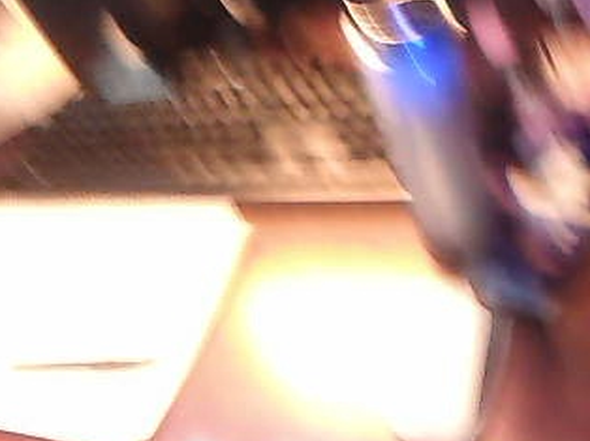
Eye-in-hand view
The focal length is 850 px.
Is the surface at [480, 162] out past 10 in from the camera? True or false? -> True.
Is the surface at [248, 244] out past 60 in from the camera? True or false? -> False.
Is the surface at [111, 102] out past 50 in from the camera? True or false? -> False.
